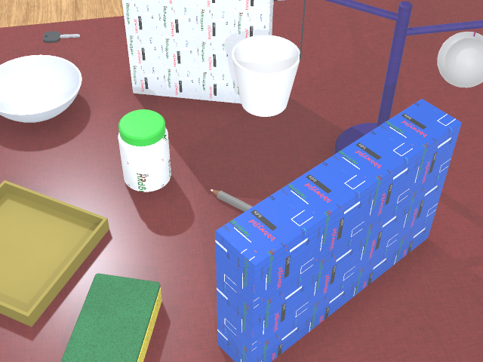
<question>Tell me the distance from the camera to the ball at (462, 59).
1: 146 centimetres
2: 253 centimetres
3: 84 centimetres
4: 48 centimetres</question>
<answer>3: 84 centimetres</answer>
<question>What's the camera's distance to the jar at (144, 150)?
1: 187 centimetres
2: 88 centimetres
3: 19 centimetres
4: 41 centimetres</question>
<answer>2: 88 centimetres</answer>
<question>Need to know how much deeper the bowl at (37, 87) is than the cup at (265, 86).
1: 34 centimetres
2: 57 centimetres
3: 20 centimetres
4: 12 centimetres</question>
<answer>3: 20 centimetres</answer>
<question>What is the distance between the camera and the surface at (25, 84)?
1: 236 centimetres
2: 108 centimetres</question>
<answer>2: 108 centimetres</answer>
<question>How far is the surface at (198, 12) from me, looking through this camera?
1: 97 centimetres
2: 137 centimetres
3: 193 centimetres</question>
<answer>1: 97 centimetres</answer>
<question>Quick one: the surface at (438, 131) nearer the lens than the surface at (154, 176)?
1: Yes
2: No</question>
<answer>1: Yes</answer>
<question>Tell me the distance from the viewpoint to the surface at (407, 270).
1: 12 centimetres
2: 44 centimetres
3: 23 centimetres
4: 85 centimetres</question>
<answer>4: 85 centimetres</answer>
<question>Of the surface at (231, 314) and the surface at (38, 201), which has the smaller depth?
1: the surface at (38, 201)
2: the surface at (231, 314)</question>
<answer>2: the surface at (231, 314)</answer>
